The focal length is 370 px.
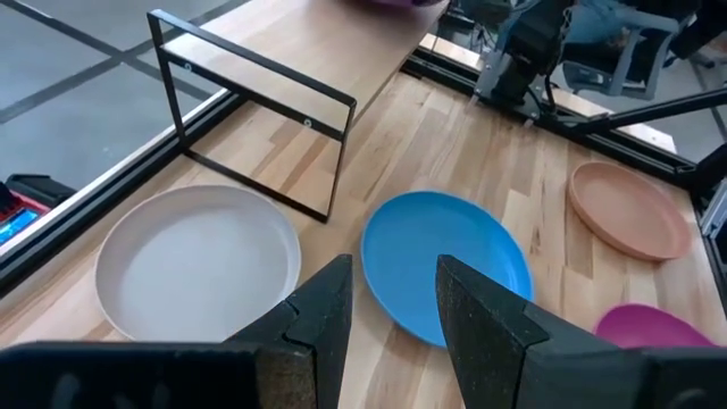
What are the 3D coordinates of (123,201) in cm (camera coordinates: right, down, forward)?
(-26.4, -0.7, 39.8)

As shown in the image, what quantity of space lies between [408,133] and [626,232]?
1.181 ft

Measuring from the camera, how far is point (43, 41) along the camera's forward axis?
1.87 m

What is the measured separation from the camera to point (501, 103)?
67.2 centimetres

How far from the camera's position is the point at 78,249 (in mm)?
357

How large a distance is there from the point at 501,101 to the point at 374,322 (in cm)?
49.0

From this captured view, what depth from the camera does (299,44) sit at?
0.40 meters

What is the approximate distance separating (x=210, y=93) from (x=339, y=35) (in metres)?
1.65

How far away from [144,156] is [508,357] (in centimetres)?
46.7

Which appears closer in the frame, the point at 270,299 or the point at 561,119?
the point at 270,299

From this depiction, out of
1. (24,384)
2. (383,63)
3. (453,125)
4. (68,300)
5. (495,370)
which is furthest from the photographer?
(453,125)

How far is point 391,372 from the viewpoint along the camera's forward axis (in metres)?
0.35

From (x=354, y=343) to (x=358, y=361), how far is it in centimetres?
1.7

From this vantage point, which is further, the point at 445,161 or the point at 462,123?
the point at 462,123

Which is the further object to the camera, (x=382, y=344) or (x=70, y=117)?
(x=70, y=117)

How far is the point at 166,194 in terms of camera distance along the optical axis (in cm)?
39.5

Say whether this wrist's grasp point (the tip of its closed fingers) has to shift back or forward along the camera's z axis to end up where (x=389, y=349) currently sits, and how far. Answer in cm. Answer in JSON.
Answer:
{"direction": "forward", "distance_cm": 25.4}

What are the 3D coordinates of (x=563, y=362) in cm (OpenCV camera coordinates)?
(2.7, 2.1, 5.0)

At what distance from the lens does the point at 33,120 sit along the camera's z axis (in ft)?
5.02

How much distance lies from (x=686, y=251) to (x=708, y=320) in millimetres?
103

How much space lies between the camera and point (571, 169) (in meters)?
0.62

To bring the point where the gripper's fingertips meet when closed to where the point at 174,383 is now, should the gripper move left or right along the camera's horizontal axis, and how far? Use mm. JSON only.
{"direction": "left", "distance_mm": 28}

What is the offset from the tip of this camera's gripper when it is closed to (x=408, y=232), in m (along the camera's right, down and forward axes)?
(0.041, 0.011, 0.337)

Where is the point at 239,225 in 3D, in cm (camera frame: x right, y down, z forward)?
(-14.2, 2.0, 41.1)

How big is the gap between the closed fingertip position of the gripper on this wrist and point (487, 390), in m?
0.04

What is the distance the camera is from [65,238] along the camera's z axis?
0.35 meters

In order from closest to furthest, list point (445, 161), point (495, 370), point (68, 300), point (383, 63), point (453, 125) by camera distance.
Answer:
1. point (495, 370)
2. point (68, 300)
3. point (383, 63)
4. point (445, 161)
5. point (453, 125)
